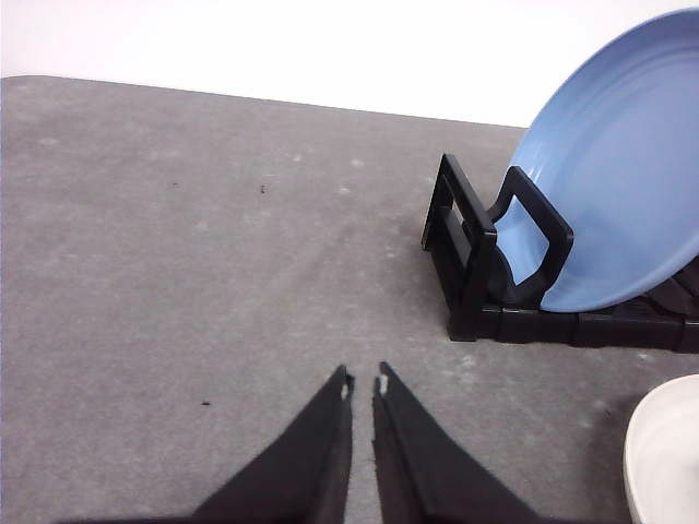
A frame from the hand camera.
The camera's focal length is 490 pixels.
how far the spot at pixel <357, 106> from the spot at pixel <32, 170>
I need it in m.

0.415 m

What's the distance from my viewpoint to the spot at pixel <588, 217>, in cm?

34.6 cm

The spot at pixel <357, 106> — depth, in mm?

705 mm

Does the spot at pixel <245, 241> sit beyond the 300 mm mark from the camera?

yes

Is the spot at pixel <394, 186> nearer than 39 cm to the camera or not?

no

